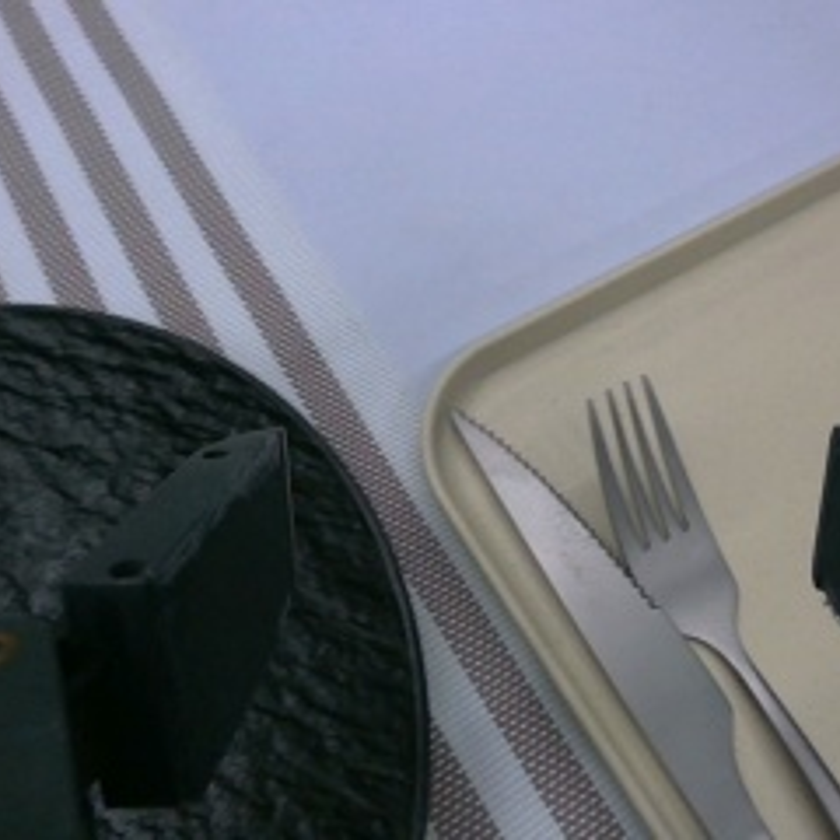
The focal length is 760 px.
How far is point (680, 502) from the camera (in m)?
0.199
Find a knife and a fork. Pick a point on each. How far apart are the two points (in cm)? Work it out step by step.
Knife: at (670, 691), depth ≈ 17.7 cm
Fork: at (663, 533), depth ≈ 19.5 cm
Offset across the image ≈ 3.4 cm
Depth offset = 19.5 - 17.7 = 1.8 cm
Distance = √(offset across the image² + depth offset²) = √(3.4² + 1.8²) = 3.8 cm
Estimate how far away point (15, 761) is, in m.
0.054
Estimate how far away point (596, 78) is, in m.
0.277
